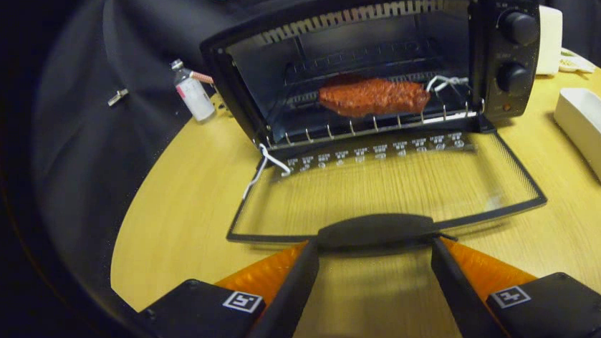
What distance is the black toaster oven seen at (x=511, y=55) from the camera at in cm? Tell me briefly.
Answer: Maybe 12.9 cm.
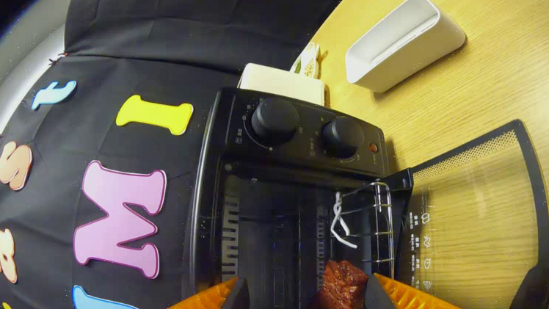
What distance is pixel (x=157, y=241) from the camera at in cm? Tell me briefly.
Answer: Maybe 60.0 cm.
